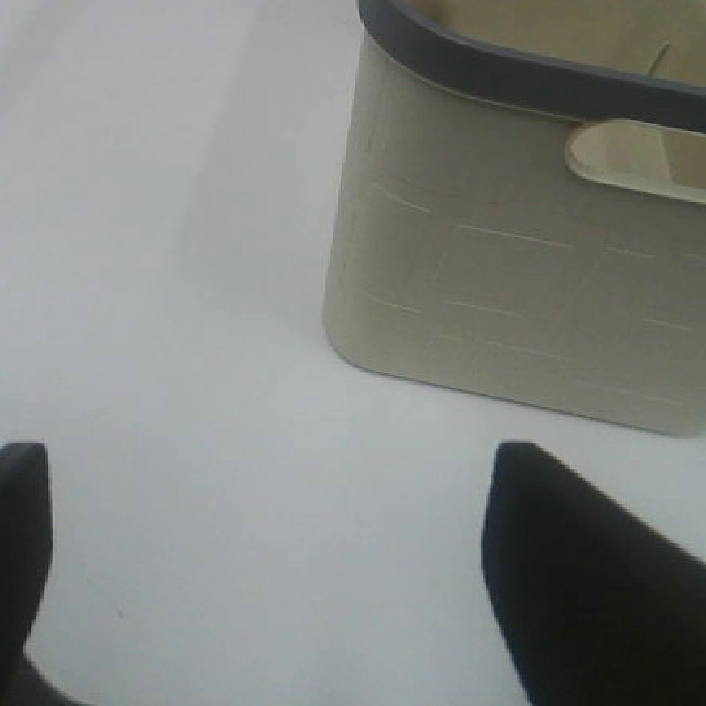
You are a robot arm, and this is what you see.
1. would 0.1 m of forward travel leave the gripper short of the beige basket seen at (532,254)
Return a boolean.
True
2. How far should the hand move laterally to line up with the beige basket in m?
right: 0.111
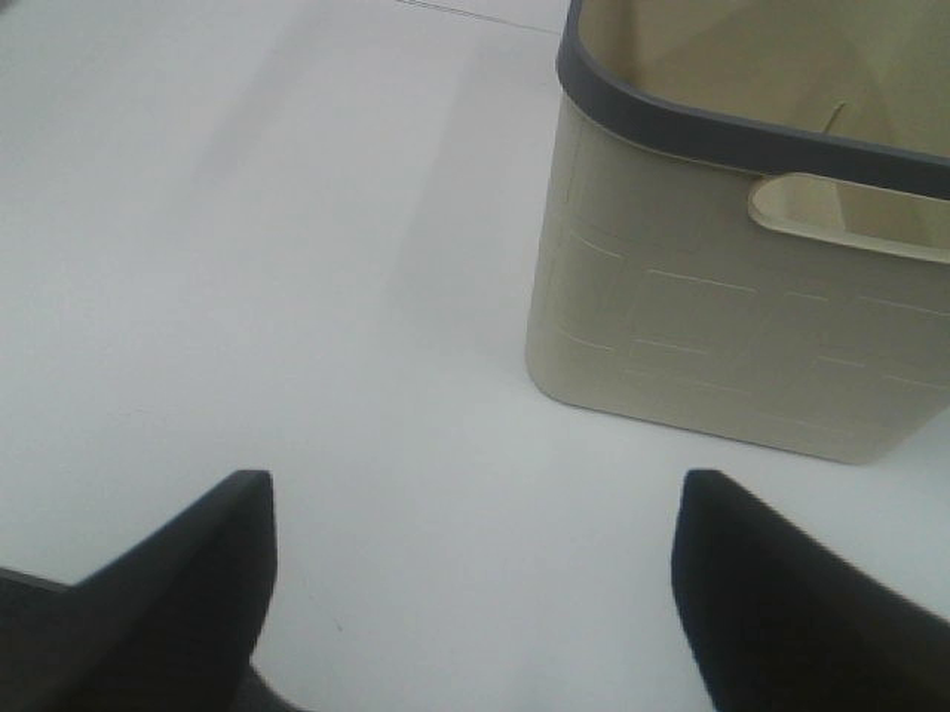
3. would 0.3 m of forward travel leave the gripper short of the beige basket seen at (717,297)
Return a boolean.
False
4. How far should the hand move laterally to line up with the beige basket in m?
right: 0.111
